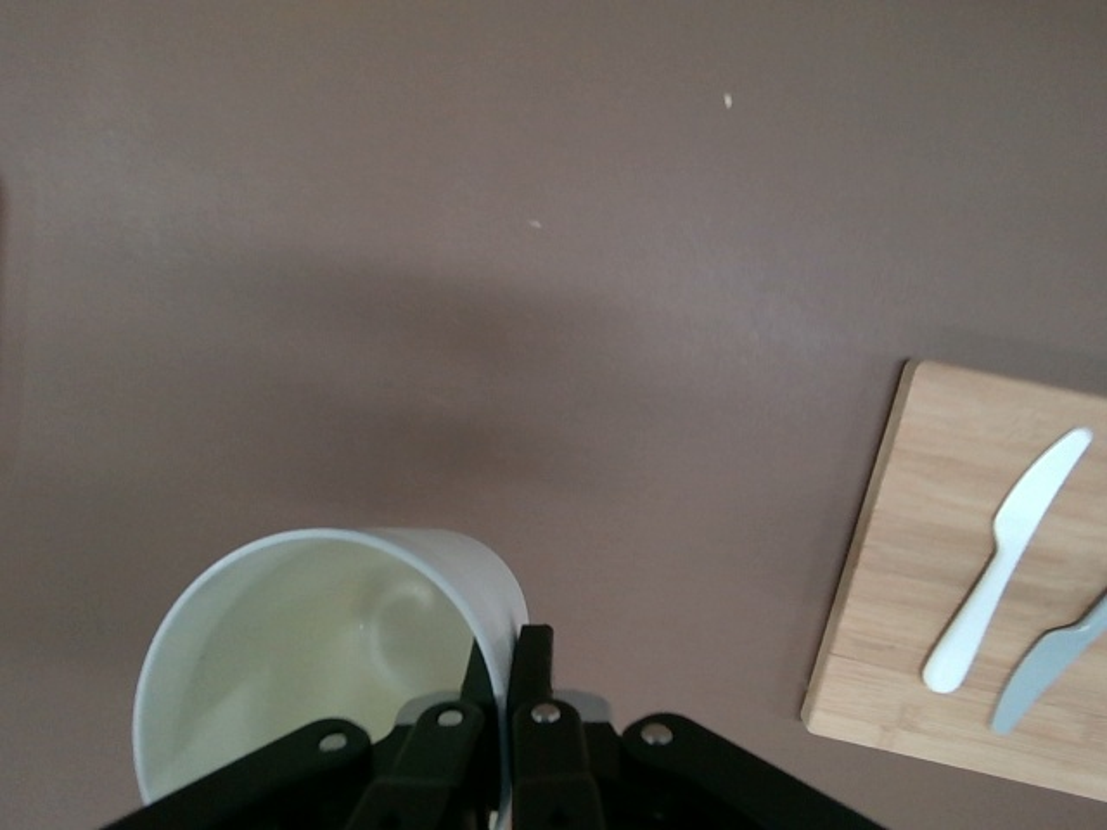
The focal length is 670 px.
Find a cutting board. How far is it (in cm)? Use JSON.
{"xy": [966, 431], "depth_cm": 37.4}
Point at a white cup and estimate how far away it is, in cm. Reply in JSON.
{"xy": [308, 626], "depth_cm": 19.0}
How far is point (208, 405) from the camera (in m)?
0.415
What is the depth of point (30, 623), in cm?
44.7
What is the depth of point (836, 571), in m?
0.404
